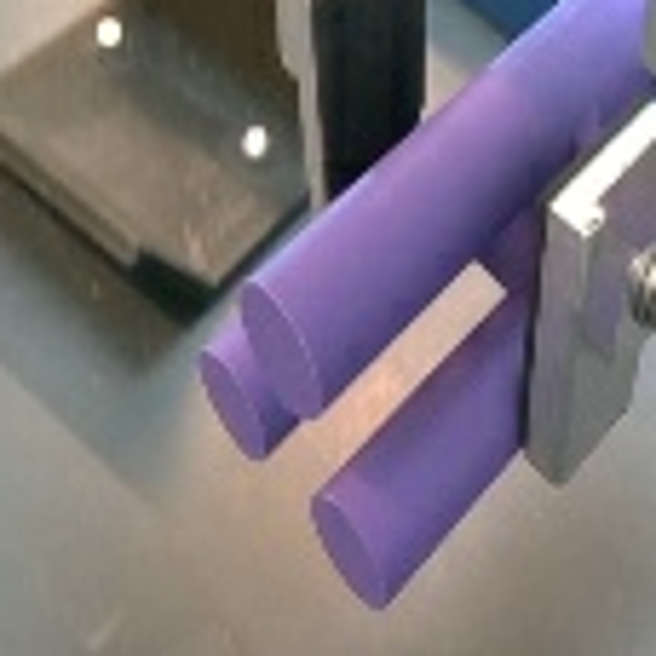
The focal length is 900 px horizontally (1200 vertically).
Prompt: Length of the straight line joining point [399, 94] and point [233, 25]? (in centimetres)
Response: The Euclidean distance from point [399, 94] to point [233, 25] measures 21.7 cm.

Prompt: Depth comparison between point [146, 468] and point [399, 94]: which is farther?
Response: When point [146, 468] and point [399, 94] are compared by camera distance, the farther is point [146, 468].

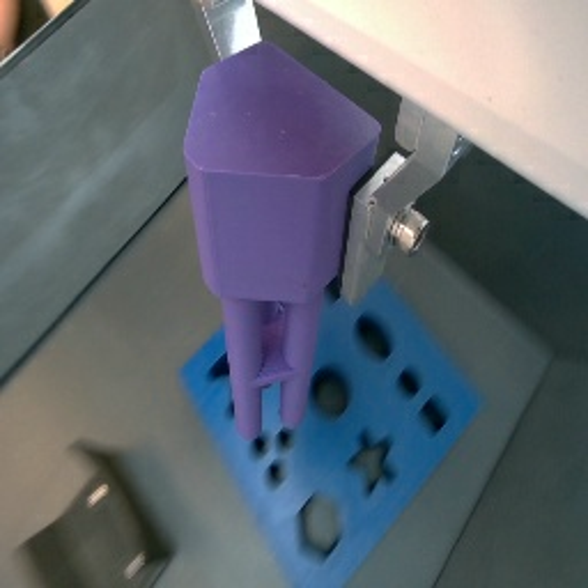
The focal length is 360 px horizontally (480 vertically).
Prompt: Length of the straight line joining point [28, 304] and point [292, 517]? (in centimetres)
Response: The Euclidean distance from point [28, 304] to point [292, 517] measures 40.0 cm.

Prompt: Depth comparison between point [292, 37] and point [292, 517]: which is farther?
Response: When point [292, 37] and point [292, 517] are compared by camera distance, the farther is point [292, 37].

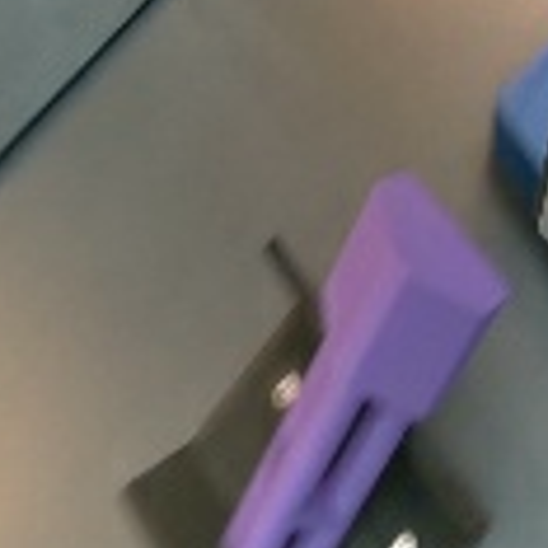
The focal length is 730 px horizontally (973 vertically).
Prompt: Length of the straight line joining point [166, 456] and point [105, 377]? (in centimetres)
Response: The Euclidean distance from point [166, 456] to point [105, 377] measures 4.6 cm.

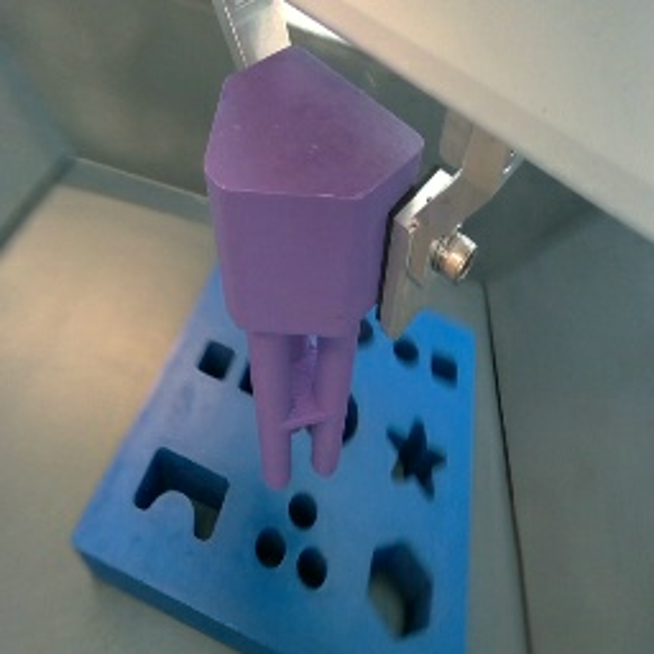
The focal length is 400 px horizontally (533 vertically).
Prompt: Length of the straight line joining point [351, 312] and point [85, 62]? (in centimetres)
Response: The Euclidean distance from point [351, 312] to point [85, 62] measures 43.0 cm.

